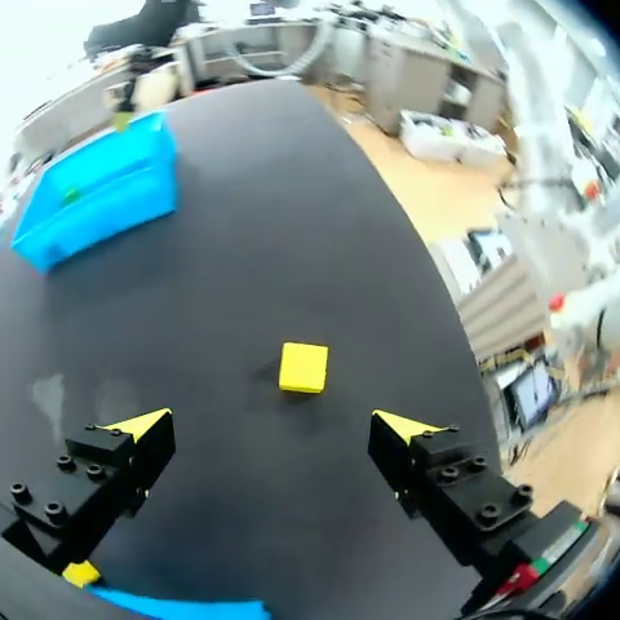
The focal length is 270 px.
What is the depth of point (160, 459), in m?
0.092
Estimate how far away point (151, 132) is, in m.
0.306
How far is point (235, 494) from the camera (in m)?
0.177
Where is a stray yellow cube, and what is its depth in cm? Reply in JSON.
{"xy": [302, 373], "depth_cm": 18.2}
